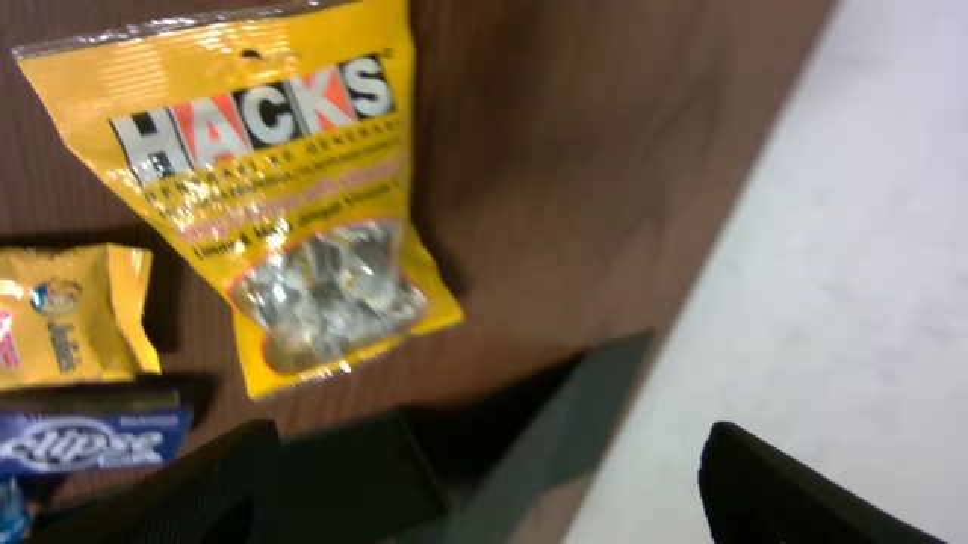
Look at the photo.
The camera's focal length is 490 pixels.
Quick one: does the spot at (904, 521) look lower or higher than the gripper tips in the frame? lower
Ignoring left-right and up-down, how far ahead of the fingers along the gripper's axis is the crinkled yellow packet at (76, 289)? 8.1 centimetres
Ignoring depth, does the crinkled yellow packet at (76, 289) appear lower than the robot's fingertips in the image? no
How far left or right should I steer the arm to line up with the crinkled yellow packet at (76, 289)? left 14.6 centimetres
